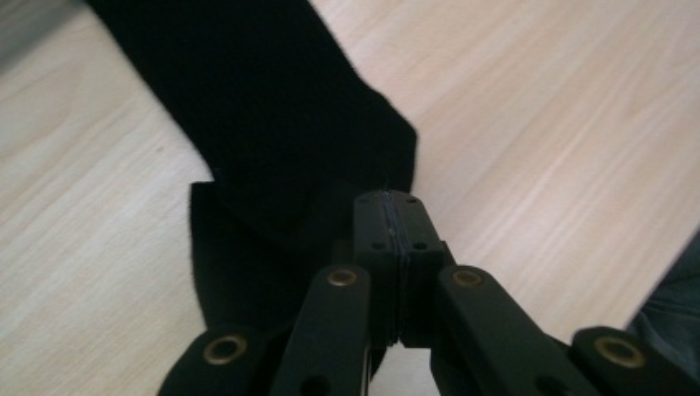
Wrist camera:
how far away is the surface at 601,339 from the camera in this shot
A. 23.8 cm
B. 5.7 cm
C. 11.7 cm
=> B
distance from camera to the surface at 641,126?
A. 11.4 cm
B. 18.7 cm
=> B
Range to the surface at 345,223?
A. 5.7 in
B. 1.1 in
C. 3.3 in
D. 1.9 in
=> A
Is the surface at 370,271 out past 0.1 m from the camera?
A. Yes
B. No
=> B
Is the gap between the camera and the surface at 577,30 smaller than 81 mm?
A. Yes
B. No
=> B
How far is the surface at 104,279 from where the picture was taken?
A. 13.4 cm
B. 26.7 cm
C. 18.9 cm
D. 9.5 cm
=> A
